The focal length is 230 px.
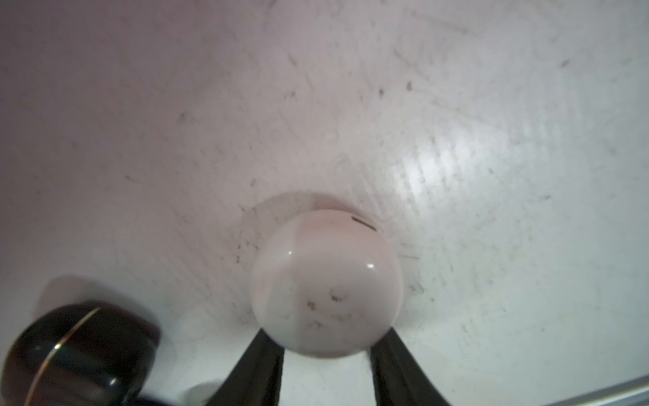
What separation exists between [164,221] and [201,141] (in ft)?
0.106

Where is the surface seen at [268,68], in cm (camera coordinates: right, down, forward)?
(-1.6, -3.4, 6.2)

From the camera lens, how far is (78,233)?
83 millimetres

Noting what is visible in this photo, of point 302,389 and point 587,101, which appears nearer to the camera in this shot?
point 587,101

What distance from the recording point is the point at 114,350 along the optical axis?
0.275 ft

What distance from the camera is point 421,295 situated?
0.091 metres

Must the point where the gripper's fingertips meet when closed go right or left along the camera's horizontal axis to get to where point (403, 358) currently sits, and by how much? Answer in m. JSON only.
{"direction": "right", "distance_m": 0.024}

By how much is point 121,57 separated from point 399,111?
78mm

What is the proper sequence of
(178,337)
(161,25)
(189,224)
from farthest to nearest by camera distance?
(178,337), (189,224), (161,25)

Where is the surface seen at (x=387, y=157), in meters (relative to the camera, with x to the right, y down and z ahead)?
(0.019, -0.012, 0.071)

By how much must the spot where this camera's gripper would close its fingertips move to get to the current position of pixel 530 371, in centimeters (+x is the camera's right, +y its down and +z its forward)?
(9.6, 2.5, 1.1)

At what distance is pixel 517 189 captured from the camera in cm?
7.4

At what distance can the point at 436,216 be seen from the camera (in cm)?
7.8

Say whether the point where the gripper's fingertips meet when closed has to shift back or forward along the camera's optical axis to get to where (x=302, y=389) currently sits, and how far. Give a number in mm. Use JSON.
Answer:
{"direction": "forward", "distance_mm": 19}

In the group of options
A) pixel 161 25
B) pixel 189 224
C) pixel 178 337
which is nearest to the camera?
pixel 161 25

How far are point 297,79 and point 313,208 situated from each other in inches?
1.47

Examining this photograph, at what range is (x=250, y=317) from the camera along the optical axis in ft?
0.317

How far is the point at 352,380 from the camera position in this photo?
0.111 m

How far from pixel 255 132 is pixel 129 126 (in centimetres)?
3.8

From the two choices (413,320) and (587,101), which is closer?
(587,101)

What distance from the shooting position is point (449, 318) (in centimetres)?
9.5

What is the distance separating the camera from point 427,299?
0.301ft

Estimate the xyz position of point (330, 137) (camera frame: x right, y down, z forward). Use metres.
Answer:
(0.002, -0.018, 0.069)

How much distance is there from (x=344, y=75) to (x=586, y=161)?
7.9 cm

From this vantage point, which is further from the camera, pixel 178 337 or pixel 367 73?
pixel 178 337

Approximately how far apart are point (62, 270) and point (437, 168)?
0.144 meters

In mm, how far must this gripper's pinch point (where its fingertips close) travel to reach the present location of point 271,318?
33
